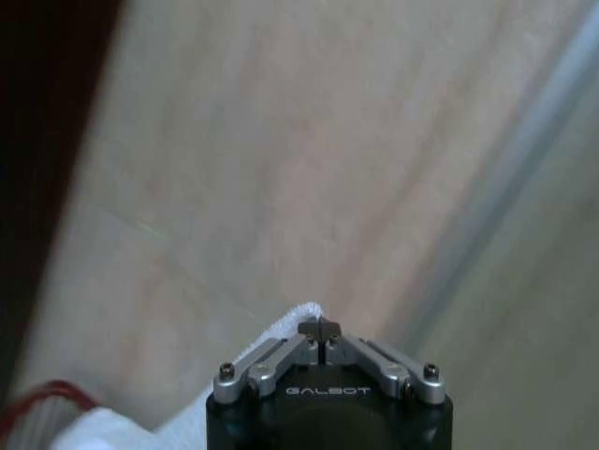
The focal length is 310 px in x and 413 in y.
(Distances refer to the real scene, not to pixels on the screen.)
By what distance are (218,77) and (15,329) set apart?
1.414ft

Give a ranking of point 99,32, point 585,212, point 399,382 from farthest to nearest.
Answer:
point 585,212, point 99,32, point 399,382

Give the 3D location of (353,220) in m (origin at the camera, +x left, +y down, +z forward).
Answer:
(-0.076, -0.012, 0.448)

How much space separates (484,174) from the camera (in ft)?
1.407

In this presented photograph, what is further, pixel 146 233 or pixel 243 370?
pixel 146 233

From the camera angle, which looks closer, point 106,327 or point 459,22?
point 459,22

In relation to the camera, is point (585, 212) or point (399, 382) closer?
point (399, 382)

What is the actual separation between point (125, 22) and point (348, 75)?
289 millimetres

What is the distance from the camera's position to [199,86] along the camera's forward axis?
403 millimetres

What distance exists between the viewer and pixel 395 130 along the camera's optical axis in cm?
41.8

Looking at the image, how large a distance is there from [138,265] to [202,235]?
10.8 centimetres

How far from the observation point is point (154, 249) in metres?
0.457

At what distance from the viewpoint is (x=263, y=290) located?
0.473 meters

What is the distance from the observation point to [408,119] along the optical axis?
41.5cm

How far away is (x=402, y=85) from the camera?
405mm

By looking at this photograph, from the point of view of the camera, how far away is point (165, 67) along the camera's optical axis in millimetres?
397

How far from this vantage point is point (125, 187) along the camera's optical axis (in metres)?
0.435

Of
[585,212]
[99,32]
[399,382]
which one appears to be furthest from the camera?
[585,212]

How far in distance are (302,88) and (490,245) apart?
31.3cm

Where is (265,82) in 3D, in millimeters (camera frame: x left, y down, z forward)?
(48, -149, 403)

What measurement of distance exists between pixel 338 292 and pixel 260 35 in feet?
0.975

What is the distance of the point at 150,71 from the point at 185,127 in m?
0.068

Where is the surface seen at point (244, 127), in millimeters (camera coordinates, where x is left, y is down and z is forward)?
(78, -107, 416)
